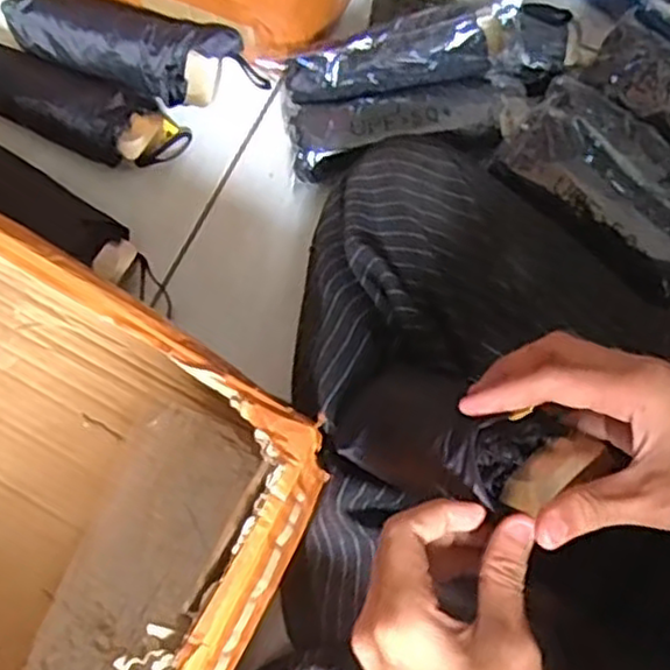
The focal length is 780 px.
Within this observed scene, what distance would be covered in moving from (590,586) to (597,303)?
0.596ft

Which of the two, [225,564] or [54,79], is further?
[54,79]

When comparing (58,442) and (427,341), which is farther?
(58,442)

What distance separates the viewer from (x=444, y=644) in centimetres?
30.1

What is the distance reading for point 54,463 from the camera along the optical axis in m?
0.570

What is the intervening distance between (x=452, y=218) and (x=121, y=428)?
0.283 meters

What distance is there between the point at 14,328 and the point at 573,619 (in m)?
0.445

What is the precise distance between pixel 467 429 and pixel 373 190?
214 millimetres

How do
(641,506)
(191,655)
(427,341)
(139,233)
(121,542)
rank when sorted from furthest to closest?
(139,233) > (121,542) > (427,341) > (191,655) > (641,506)

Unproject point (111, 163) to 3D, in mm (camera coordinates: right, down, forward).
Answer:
(-181, -138, 630)

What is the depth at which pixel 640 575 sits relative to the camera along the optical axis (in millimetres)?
383

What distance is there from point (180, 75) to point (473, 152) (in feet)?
0.796

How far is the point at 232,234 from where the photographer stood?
0.637m

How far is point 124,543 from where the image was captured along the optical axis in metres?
0.554

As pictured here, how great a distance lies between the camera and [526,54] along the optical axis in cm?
63.0

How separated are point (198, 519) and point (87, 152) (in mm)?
306

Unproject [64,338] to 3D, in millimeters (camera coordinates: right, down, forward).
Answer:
(-207, 3, 596)

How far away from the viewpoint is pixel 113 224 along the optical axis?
0.590 m

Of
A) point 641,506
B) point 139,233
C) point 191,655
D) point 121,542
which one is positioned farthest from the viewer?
point 139,233

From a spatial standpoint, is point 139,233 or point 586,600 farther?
point 139,233

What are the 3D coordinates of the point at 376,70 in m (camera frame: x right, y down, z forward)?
(0.032, -0.204, 0.605)

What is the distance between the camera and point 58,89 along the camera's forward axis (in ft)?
2.040

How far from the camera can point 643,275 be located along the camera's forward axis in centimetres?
52.1
